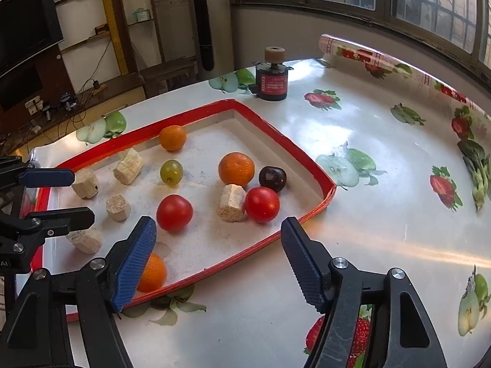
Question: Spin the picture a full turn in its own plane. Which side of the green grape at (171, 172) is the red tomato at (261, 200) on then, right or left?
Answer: right

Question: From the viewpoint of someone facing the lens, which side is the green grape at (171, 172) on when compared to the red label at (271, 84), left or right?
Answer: right

